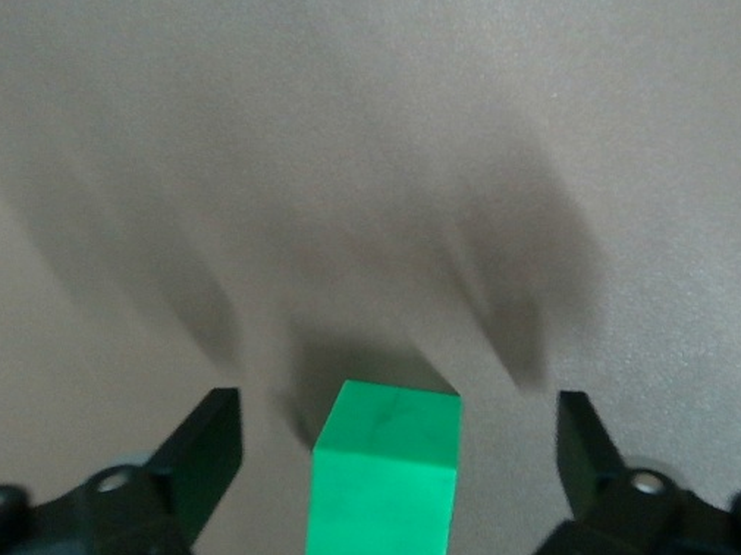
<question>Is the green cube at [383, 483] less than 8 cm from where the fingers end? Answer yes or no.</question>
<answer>Yes.</answer>
